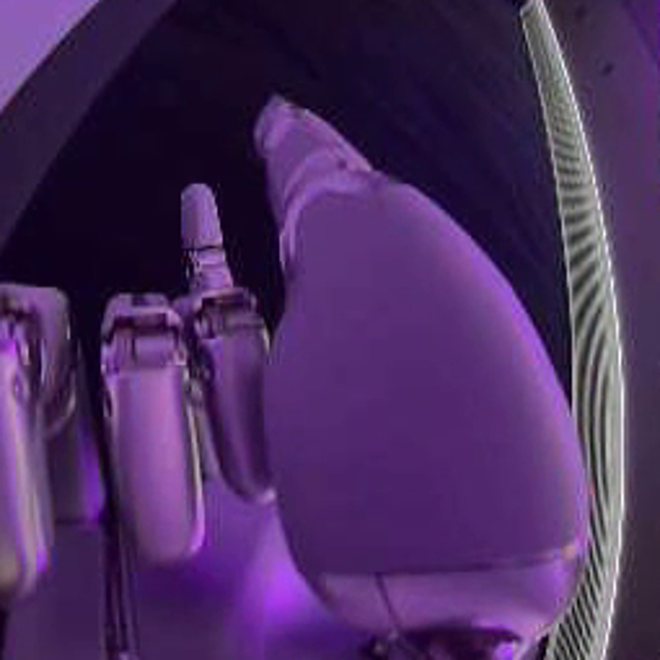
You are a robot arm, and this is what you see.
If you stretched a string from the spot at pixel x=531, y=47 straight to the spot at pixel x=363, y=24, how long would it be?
Approximately 155.9 centimeters.
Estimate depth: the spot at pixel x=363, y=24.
Around 94.9 centimeters.
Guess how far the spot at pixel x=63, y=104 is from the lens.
Somewhere near 22.2 centimeters.
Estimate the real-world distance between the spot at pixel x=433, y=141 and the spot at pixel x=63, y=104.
I get 101.7 centimeters.
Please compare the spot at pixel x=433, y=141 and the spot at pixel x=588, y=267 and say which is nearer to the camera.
Closer: the spot at pixel x=433, y=141
